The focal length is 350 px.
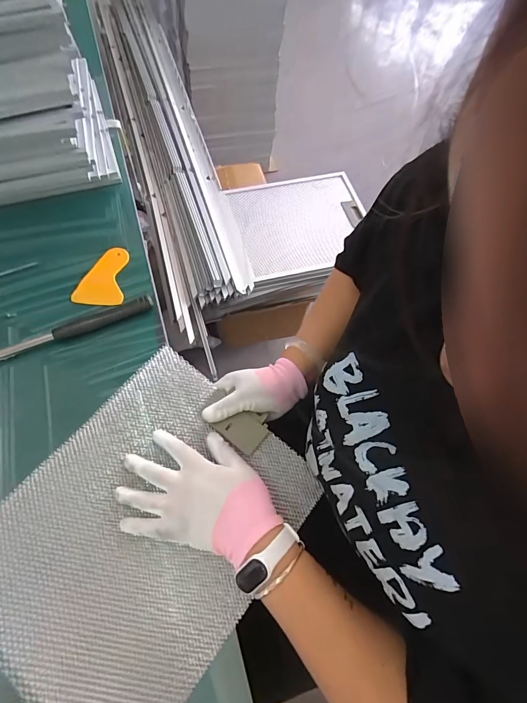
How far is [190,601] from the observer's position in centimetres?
36.7

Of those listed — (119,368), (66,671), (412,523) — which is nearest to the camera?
(412,523)

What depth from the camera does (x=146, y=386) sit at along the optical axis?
0.453 meters

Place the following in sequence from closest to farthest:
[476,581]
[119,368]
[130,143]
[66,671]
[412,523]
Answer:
1. [476,581]
2. [412,523]
3. [66,671]
4. [130,143]
5. [119,368]

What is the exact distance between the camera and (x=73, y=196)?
58.6 cm

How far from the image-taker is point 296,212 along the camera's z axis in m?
0.949

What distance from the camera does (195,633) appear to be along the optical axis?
13.90 inches

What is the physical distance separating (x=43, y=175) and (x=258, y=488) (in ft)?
1.779

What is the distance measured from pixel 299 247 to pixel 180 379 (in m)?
0.703

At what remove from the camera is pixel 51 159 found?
1.660 ft

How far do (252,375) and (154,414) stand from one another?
5.21 inches

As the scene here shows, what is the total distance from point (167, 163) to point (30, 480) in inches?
29.47

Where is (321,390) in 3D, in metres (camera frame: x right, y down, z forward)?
(0.057, 0.038, 0.347)

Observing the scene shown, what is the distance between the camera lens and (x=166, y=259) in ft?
2.525

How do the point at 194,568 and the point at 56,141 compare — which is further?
the point at 56,141

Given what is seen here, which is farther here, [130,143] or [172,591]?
[130,143]

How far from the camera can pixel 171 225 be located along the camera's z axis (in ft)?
2.607

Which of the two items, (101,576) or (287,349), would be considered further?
(287,349)

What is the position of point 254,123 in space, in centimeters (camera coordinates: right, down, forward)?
(-3.8, -96.8, 148.3)

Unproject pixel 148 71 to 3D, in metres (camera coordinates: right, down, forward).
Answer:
(-0.320, -0.778, 0.969)

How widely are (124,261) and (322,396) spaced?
1.254 ft

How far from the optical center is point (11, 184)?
0.533m

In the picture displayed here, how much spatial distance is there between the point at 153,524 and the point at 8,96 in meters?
0.552
